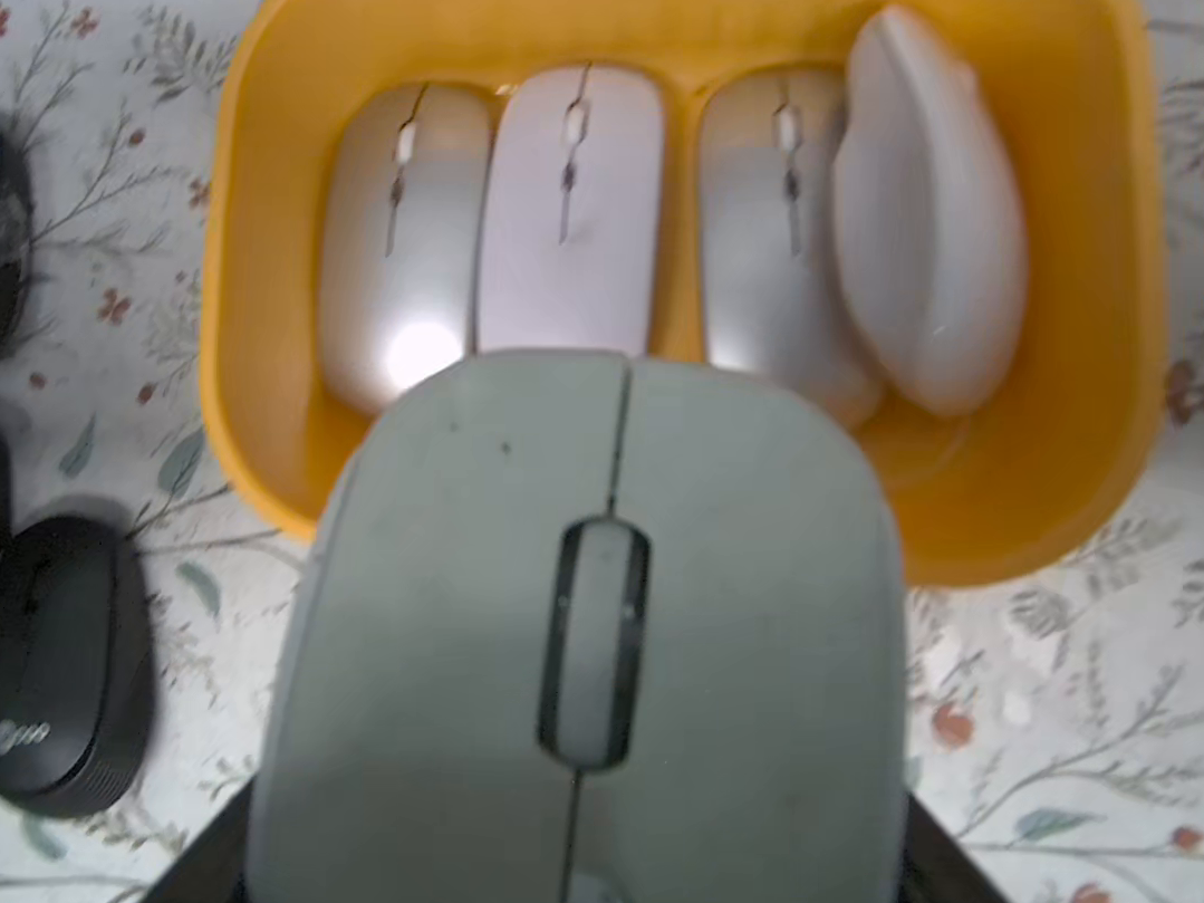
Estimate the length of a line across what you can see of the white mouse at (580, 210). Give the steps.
Physical size ≈ 5.7 cm
Endpoints: (486, 204), (659, 215)
Size in the image = sqrt((659 - 486)^2 + (215 - 204)^2) = 173 px
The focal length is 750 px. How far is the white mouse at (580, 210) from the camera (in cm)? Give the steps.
Distance from the camera = focal length * physical size / size in the image = 750 * 5.7 / 173 = 24.7 cm
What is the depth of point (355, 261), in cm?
24.9
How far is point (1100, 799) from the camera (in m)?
0.22
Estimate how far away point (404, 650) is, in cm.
7.0
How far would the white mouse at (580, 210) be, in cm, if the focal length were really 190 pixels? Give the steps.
Distance from the camera = focal length * physical size / size in the image = 190 * 5.7 / 173 = 6.3 cm
